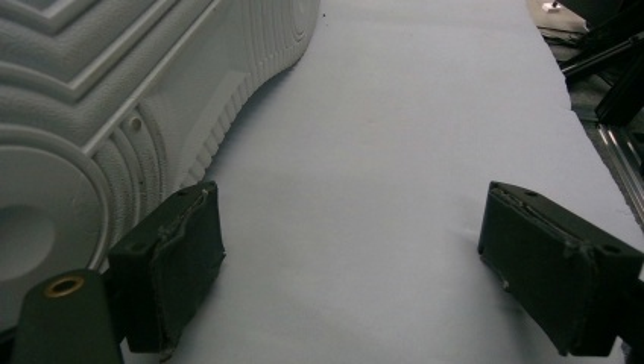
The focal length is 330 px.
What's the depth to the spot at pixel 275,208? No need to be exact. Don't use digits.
twelve centimetres

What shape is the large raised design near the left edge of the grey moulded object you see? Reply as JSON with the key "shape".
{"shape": "circle"}

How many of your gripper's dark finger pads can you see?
Two finger pads

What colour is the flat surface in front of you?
The flat surface is white, with a slightly bluish-grey tint.

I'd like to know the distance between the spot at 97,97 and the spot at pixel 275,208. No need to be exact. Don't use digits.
six centimetres

